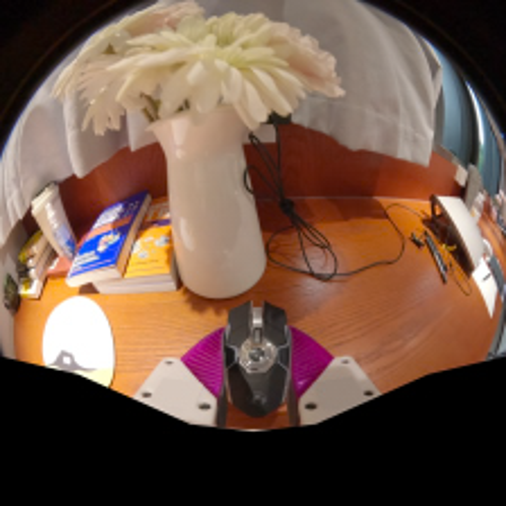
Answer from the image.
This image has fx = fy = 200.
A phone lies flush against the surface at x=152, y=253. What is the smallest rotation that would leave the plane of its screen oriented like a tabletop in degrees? 2
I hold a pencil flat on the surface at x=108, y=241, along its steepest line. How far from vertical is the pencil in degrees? 84
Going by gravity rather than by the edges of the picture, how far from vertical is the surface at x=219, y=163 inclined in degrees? 1
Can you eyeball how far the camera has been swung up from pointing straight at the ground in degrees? 45
